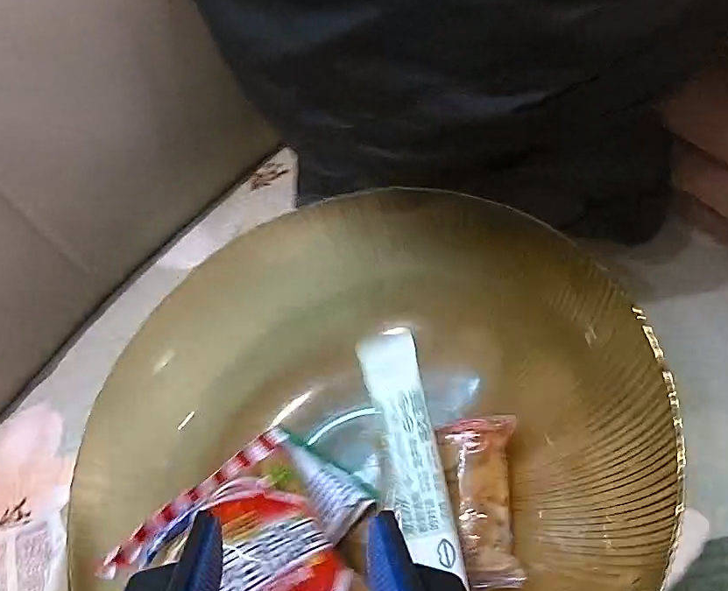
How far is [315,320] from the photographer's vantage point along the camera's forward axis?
283mm

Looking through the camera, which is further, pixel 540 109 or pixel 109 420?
pixel 109 420

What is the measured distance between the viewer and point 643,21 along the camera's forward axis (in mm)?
149

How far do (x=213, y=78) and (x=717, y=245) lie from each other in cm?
37.1

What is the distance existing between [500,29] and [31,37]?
0.985 ft

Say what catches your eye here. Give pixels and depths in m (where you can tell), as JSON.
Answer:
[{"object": "small orange snack packet", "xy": [484, 500], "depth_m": 0.204}, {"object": "plate", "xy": [598, 517]}, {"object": "sachet", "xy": [410, 447], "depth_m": 0.207}]

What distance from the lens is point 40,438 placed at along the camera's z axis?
0.342m

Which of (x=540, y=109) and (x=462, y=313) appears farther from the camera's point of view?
(x=462, y=313)

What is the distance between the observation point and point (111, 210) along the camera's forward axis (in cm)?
37.3

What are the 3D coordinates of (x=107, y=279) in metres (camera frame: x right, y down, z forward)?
(-0.200, -0.018, 0.393)

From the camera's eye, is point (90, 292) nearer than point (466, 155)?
No

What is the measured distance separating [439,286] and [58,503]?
0.287 meters

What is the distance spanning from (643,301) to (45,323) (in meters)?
0.417

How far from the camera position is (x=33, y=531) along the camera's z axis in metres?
0.271

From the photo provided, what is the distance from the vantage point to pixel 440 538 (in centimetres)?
18.8

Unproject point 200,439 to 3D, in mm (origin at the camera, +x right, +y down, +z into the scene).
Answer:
(-85, 74, 265)

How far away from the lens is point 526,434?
22.3 cm

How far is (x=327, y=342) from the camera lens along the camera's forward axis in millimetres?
282
